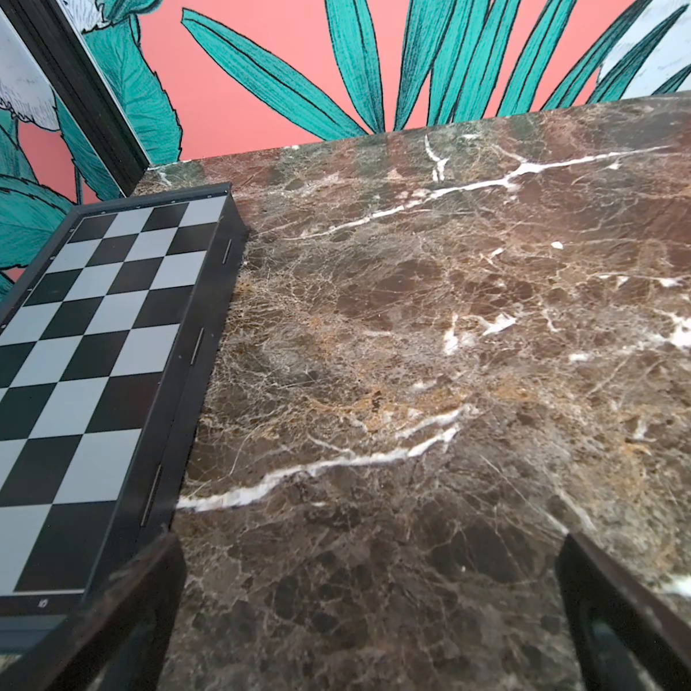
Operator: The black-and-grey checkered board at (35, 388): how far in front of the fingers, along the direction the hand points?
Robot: 0.094 m
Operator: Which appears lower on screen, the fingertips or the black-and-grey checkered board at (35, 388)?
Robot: the fingertips
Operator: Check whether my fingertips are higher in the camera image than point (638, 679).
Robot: yes
